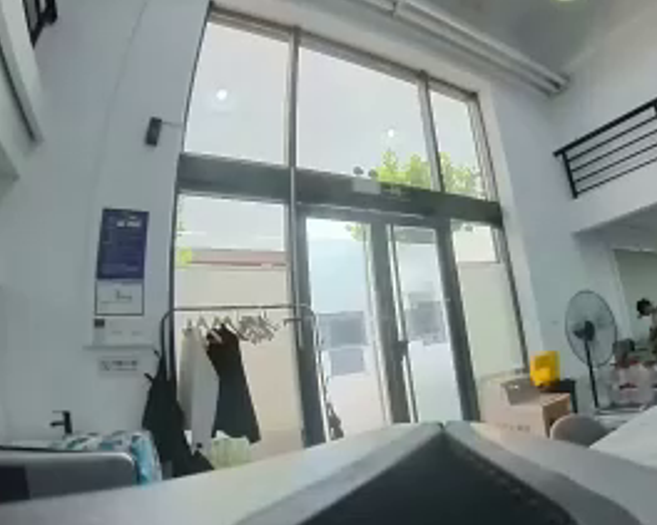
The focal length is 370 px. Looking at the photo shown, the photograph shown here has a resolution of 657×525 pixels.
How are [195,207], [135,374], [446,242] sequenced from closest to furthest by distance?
[135,374], [195,207], [446,242]

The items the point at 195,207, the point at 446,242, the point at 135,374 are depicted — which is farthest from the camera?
the point at 446,242

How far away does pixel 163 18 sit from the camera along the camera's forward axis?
2.937 m

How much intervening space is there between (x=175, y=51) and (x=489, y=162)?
3.650m

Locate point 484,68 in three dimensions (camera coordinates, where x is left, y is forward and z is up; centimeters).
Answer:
(-196.6, 439.1, 265.9)

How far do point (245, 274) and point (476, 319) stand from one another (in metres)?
2.338

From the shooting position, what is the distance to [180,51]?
2.937 m

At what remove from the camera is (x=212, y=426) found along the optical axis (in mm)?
2144

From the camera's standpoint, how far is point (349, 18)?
3.670 metres

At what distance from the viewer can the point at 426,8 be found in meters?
3.568

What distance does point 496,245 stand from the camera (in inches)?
162.54

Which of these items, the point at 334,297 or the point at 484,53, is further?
the point at 484,53

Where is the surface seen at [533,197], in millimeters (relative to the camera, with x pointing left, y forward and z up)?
(-2518, 4152, 815)

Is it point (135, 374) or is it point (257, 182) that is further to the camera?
point (257, 182)

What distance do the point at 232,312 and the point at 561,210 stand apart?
4.192 metres

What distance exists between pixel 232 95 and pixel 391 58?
1973 mm

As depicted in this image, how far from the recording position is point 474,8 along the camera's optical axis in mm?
4442

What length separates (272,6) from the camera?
135.89 inches

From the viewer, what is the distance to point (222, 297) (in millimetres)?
2928

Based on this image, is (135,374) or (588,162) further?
(588,162)

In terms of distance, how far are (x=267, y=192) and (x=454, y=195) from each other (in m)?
2.032

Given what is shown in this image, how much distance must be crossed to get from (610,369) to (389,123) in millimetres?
3992

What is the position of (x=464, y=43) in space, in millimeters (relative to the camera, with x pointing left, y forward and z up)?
(-1557, 4074, 2783)
